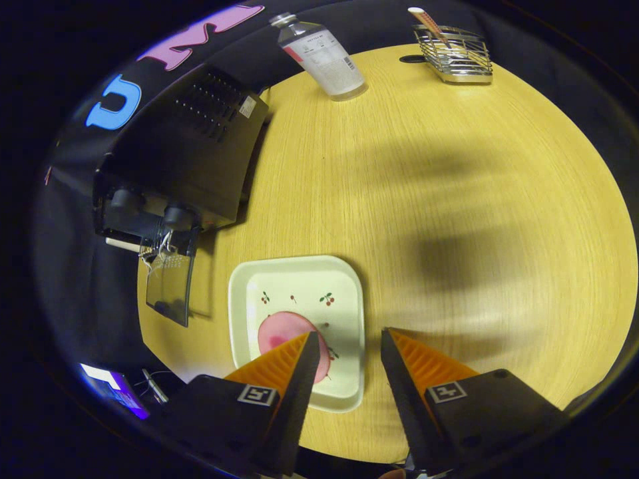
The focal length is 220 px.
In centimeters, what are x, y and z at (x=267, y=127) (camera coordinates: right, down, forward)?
(-9.0, -20.8, 30.5)

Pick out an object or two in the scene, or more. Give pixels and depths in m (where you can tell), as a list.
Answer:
- black toaster oven [190,156]: 0.184 m
- wire basket [454,54]
- round wooden table [448,220]: 0.138 m
- pale square plate [303,292]: 0.193 m
- clear bottle [323,57]

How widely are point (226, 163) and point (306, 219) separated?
0.424 ft

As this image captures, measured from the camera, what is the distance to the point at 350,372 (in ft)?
0.496

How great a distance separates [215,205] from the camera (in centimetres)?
21.7

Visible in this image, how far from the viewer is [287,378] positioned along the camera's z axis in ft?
0.270

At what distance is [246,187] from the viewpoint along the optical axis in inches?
11.15

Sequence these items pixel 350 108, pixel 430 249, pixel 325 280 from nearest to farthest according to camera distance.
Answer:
pixel 430 249 → pixel 325 280 → pixel 350 108

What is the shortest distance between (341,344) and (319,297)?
1.99 inches

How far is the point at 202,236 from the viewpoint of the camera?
330 mm

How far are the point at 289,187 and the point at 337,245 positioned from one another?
0.099 m

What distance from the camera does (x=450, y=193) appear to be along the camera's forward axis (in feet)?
0.462

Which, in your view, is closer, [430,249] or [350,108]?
[430,249]

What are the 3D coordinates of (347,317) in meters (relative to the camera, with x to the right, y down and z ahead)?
(0.021, 0.072, 0.165)

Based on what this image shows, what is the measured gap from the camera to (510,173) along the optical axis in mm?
114

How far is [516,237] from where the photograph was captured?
106 millimetres

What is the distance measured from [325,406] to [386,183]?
237 millimetres
